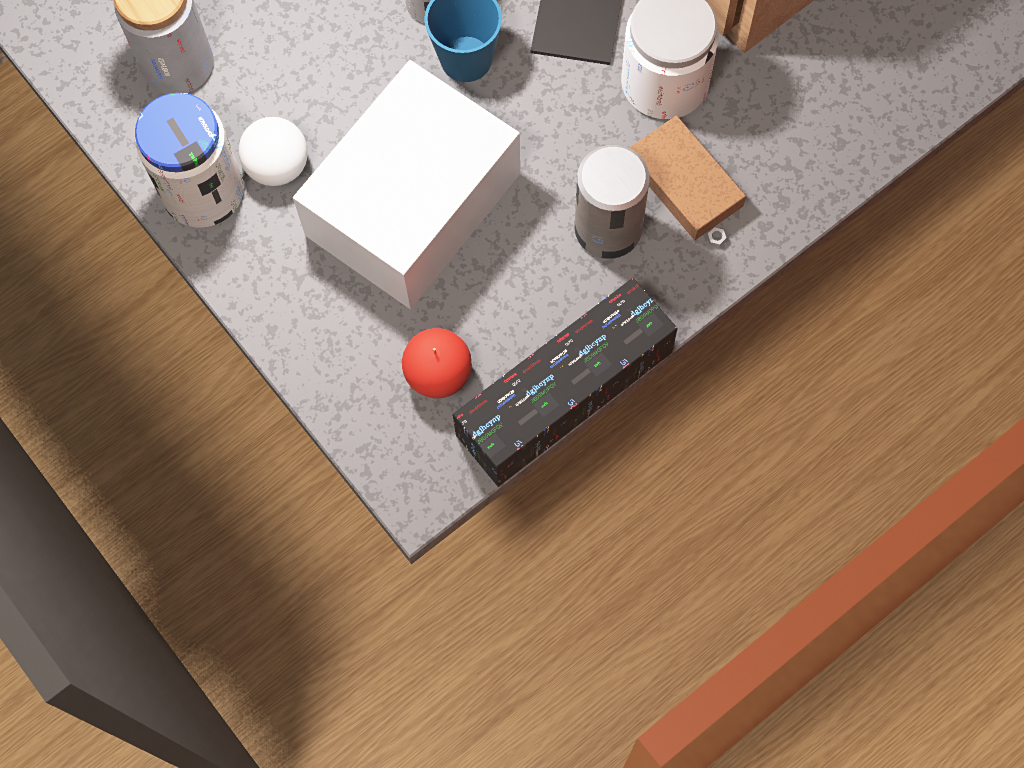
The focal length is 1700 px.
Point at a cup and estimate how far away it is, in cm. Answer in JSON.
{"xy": [464, 33], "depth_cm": 172.0}
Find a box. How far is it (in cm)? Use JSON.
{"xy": [409, 183], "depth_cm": 157.9}
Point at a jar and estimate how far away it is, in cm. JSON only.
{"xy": [189, 159], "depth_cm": 153.9}
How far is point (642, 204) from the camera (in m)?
1.559
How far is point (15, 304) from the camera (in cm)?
234.6
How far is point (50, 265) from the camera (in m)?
2.363
